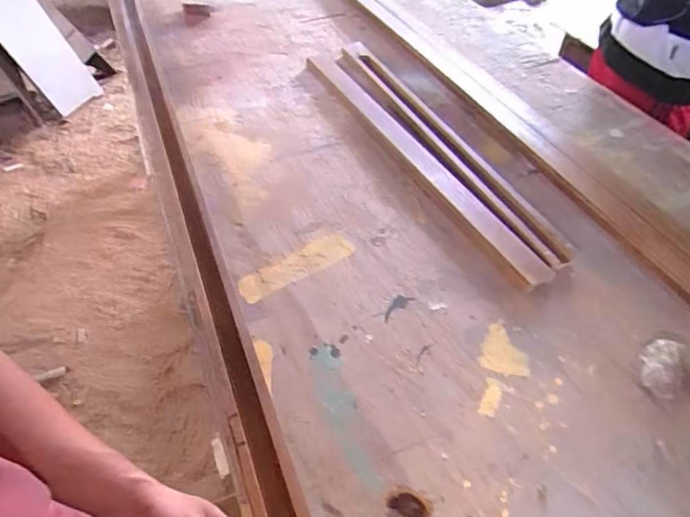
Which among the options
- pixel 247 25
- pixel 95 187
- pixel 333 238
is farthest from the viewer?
pixel 95 187

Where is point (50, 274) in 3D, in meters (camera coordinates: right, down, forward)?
(-1.141, 0.061, 1.747)

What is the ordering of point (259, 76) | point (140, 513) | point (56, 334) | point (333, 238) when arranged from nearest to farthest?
point (140, 513), point (333, 238), point (259, 76), point (56, 334)

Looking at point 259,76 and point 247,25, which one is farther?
point 247,25

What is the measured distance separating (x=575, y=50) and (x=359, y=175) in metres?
1.262

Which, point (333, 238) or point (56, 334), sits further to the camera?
point (56, 334)

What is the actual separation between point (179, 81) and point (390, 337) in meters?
0.950

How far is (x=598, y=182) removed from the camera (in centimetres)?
97.9

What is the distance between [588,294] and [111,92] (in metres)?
2.471

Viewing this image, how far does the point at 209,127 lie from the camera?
1107 millimetres

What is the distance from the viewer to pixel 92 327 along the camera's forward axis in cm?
162.2

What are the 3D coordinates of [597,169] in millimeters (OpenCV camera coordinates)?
(575, -203, 1018)

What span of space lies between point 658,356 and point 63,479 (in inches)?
31.82

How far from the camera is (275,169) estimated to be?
1.019m

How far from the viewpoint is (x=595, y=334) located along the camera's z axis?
2.454 feet

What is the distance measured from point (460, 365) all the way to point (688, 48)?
1104 millimetres

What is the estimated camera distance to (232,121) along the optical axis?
1.117 meters

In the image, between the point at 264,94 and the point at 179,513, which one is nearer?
the point at 179,513

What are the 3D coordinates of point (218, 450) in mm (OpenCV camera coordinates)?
(-376, 571, 1340)

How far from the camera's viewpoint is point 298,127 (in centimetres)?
111.9

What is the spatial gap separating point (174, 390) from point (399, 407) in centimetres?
103.5

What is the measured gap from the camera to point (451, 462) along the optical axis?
0.614 metres

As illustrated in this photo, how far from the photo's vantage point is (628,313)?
771mm
